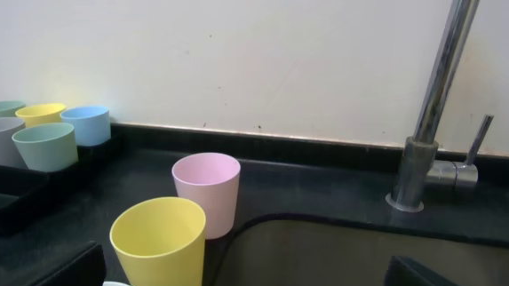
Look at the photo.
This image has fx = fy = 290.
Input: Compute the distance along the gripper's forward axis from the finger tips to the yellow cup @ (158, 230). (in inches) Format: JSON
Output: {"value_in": 5.6}
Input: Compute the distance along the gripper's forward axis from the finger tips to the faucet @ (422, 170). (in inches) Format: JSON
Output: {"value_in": 9.8}
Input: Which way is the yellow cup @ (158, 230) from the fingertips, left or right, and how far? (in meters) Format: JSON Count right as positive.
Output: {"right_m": -0.085}
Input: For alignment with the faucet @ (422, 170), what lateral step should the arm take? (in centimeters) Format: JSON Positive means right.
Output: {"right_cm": 21.7}
